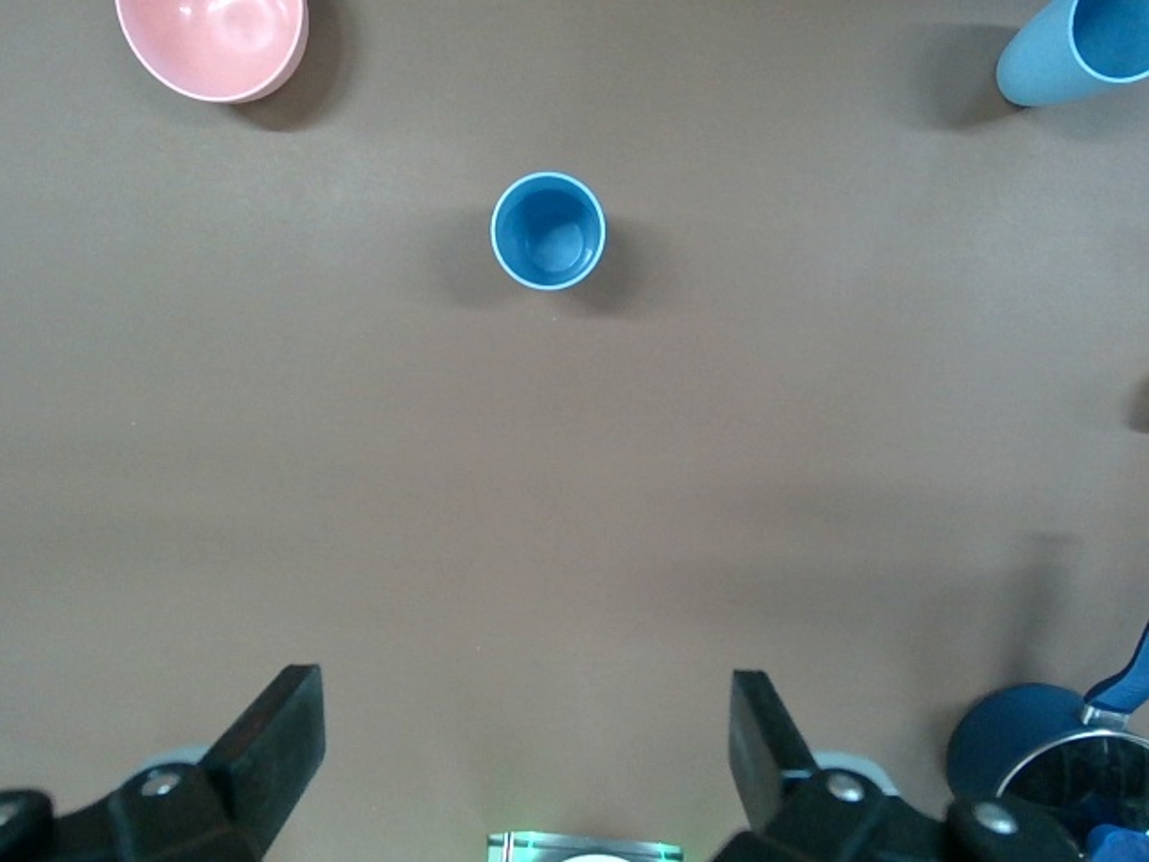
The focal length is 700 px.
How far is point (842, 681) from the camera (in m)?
0.658
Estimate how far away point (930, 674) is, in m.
0.655
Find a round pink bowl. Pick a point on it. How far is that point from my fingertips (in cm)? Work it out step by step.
Where the fingertips would meet: at (533, 686), depth ≈ 16.4 cm
Round pink bowl: at (212, 43), depth ≈ 53.7 cm
Forward = object depth − fingertip depth = 53.7 − 16.4 = 37.3 cm
Right of the fingertips ≈ -27.5 cm
Down from the fingertips ≈ -36.4 cm
Total distance = √(forward² + right² + down²) = √(37.3² + (-27.5)² + (-36.4)²) = 58.9 cm
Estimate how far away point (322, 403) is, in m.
0.610
